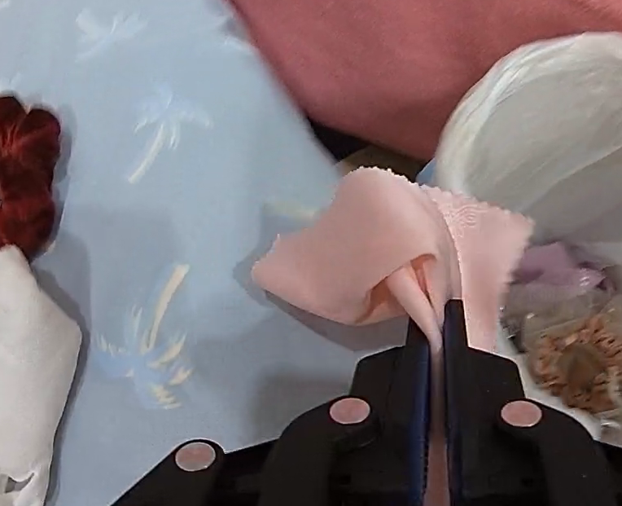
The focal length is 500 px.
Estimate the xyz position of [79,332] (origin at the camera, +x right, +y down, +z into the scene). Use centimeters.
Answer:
(-8.9, 3.1, 17.3)

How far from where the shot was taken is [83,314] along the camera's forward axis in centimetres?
18.3

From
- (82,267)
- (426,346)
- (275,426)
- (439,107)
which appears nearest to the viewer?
(426,346)

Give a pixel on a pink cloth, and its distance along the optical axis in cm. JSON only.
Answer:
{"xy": [387, 261], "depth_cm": 11.6}

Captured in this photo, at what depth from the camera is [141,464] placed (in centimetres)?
16.1

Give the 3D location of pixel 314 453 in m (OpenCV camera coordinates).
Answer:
(-0.001, 0.031, 0.074)

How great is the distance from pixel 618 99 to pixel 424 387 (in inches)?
9.19

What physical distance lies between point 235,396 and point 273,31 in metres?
0.319

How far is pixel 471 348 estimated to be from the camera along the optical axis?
97 millimetres

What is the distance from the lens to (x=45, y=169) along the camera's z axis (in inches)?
7.68

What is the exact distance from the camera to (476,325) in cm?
10.9

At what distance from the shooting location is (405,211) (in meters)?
0.119

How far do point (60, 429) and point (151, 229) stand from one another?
88 mm

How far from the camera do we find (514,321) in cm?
35.4

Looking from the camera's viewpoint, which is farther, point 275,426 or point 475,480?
point 275,426

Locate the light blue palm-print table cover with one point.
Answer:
[25, 21]

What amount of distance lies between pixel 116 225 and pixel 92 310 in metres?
0.036

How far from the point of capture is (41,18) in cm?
25.1

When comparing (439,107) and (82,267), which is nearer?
(82,267)
